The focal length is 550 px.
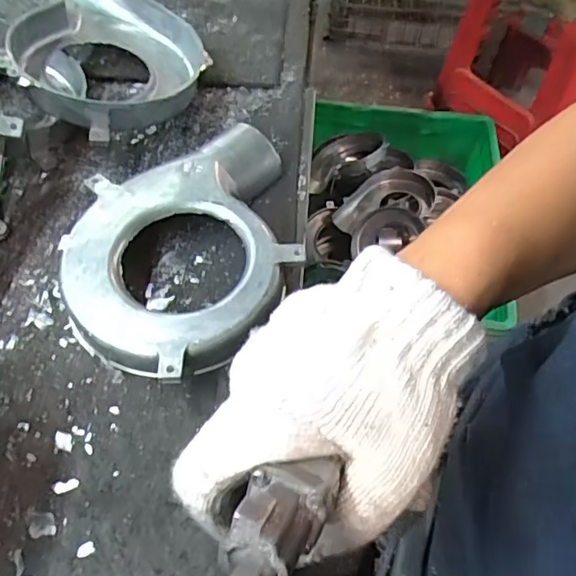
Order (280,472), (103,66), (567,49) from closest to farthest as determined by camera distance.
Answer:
1. (280,472)
2. (103,66)
3. (567,49)

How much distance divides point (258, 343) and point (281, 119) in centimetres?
28.8

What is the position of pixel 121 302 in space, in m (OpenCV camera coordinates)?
(-0.101, 0.009, 0.336)

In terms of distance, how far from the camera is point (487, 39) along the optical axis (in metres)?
1.303

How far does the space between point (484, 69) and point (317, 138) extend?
56.8cm

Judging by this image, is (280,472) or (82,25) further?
(82,25)

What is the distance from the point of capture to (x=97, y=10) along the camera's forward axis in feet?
1.588

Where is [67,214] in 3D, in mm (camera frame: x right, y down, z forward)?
(-164, -55, 411)

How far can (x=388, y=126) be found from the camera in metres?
1.169

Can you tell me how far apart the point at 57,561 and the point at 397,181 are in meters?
0.964

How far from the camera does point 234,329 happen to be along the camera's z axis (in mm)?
327

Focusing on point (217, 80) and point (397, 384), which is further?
point (217, 80)

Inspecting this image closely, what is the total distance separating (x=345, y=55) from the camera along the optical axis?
1.478 meters

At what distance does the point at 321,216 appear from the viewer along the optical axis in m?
1.123

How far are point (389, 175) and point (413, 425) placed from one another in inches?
38.21

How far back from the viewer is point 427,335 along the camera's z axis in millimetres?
201

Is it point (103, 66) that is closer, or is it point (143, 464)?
point (143, 464)

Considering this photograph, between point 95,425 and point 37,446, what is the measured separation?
0.033m

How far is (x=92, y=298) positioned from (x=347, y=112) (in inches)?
36.02

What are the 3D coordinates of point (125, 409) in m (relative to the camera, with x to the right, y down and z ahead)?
(-0.096, 0.072, 0.328)

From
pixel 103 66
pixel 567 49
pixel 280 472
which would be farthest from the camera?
pixel 567 49

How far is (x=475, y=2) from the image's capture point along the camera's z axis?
106.4 centimetres

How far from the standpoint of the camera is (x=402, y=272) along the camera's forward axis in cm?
21.2
